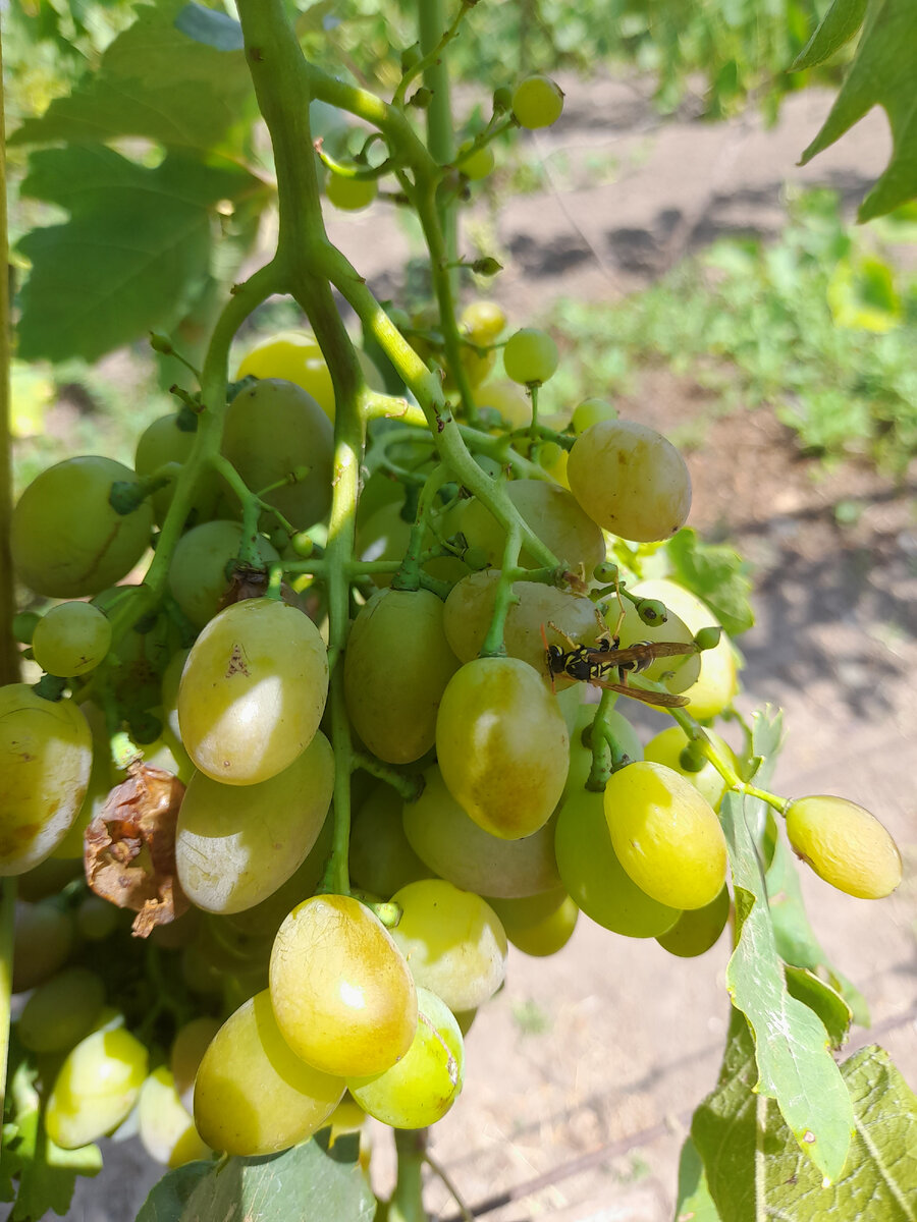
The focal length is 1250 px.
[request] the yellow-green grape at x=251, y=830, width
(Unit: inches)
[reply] 0.7 inches
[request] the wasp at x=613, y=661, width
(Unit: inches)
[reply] 0.3 inches
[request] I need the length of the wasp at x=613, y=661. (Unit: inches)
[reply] 0.7 inches
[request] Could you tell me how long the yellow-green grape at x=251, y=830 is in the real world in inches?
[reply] 1.0 inches
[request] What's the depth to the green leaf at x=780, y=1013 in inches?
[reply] 7.0 inches
